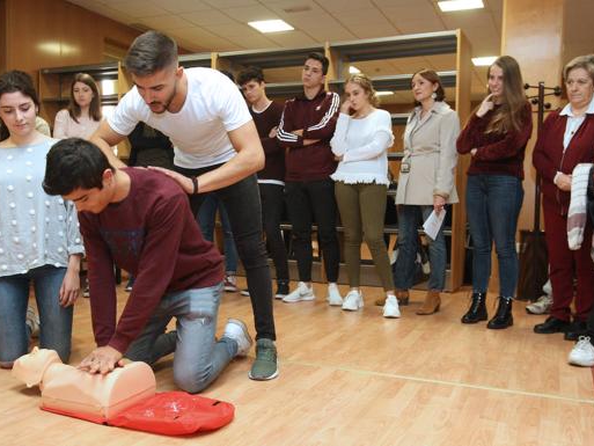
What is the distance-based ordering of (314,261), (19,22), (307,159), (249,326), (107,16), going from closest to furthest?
(249,326) < (307,159) < (314,261) < (19,22) < (107,16)

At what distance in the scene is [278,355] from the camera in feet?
8.37

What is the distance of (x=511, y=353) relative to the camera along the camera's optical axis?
2.68 meters

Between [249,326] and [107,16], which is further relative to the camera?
[107,16]

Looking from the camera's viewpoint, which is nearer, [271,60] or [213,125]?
[213,125]

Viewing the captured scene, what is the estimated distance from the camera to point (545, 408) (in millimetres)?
1979

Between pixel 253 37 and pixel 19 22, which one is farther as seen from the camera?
pixel 253 37

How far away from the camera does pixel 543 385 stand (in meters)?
2.23

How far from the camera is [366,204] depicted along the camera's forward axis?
138 inches

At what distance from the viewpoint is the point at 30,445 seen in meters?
1.58

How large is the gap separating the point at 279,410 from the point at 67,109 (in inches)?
131

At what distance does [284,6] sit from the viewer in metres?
6.93

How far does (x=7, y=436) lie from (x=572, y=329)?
8.19 ft

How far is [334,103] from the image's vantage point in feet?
12.4

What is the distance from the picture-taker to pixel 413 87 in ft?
11.7

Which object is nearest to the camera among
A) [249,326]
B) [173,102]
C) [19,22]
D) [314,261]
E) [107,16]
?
[173,102]

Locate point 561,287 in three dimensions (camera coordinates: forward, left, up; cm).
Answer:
(312, -130, -32)

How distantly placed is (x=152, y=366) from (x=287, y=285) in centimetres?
171

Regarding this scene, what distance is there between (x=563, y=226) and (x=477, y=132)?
0.63m

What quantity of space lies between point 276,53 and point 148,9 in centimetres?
282

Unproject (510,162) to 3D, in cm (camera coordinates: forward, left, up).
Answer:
(315, -106, 30)

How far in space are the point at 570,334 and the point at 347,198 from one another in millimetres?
1332

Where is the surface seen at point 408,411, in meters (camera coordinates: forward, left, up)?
(1.91, -0.34, -0.58)
